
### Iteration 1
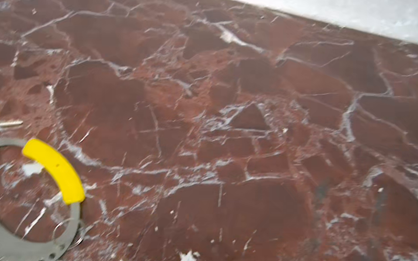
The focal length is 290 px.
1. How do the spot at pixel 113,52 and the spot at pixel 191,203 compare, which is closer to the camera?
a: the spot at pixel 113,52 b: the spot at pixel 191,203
b

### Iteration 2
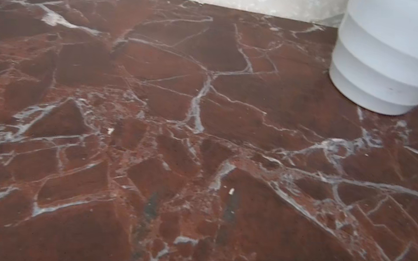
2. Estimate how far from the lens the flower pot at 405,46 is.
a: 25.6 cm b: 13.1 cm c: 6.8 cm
a
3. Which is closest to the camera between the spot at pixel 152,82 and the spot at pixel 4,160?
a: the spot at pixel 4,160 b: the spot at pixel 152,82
a
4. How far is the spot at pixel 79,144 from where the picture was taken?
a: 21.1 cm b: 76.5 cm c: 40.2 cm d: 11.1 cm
a
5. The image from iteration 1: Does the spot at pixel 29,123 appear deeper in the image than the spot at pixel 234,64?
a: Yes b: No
b
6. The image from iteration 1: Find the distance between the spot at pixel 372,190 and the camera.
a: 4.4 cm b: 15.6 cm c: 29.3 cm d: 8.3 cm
c
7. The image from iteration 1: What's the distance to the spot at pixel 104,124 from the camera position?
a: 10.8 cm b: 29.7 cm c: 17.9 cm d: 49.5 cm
b
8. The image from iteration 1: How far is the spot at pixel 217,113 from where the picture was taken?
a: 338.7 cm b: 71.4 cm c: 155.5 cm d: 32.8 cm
d
